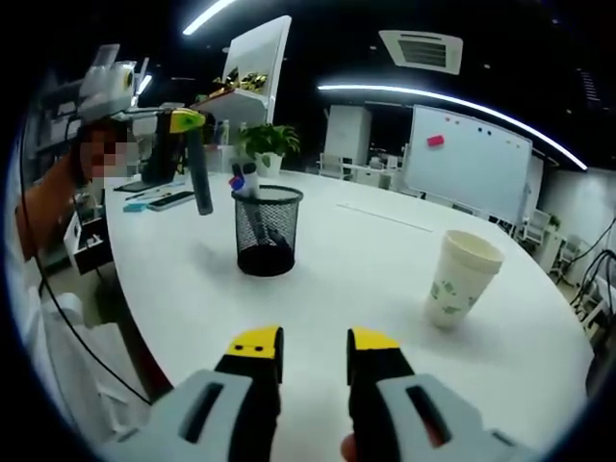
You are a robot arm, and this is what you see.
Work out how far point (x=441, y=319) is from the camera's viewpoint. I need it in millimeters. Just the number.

172

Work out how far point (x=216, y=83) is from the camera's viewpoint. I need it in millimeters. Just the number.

858

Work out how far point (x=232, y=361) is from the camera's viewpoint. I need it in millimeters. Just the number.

69

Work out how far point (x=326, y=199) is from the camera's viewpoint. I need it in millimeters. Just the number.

685

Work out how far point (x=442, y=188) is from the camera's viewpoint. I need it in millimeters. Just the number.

1107

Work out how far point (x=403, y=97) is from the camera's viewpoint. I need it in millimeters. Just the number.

3940

